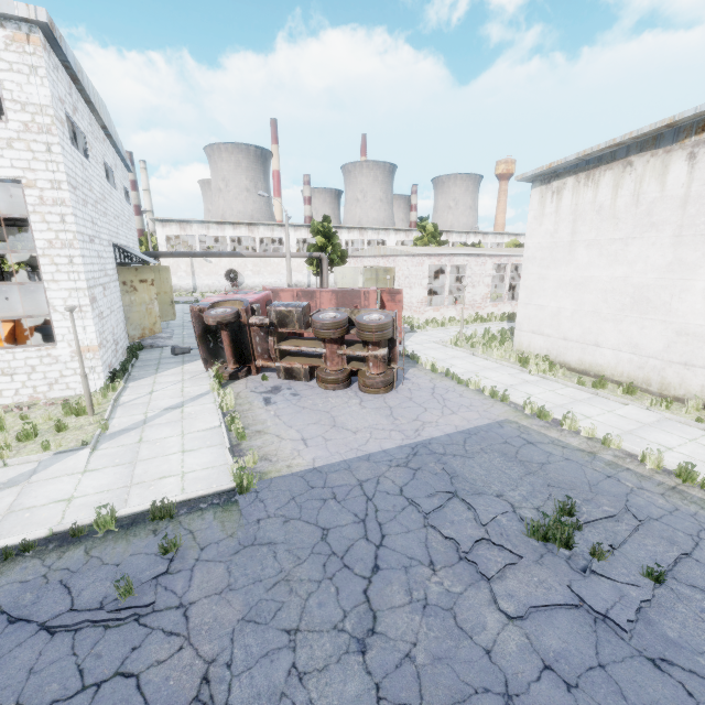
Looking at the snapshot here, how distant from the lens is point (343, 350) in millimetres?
12641

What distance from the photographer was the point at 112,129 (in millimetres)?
19375

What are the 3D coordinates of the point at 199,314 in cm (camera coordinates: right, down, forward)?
(-602, -150, 1390)

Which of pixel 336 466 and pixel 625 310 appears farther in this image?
pixel 625 310

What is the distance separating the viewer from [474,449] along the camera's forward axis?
8.73 metres

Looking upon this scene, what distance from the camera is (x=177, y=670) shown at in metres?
4.05

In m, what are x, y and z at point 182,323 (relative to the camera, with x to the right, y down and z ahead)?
(-12.84, -2.20, 26.59)

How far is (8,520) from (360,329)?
360 inches

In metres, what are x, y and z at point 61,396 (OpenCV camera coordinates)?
(-10.09, 1.51, 12.21)

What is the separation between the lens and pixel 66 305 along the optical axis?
38.4 feet

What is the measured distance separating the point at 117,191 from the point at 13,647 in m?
22.8

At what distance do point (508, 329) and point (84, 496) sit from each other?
876 inches

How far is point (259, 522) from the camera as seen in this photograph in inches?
249

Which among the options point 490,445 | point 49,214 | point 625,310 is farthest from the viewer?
point 625,310

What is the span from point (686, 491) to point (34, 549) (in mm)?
12050

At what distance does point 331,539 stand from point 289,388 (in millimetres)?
7540

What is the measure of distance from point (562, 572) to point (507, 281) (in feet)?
90.4

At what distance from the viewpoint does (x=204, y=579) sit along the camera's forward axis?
17.0ft

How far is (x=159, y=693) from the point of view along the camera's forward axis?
3.83m

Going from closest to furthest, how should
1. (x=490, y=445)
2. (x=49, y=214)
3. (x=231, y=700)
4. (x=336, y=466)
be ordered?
1. (x=231, y=700)
2. (x=336, y=466)
3. (x=490, y=445)
4. (x=49, y=214)

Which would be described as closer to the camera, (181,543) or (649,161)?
(181,543)

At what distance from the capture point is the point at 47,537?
5988 millimetres

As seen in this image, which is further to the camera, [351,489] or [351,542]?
[351,489]
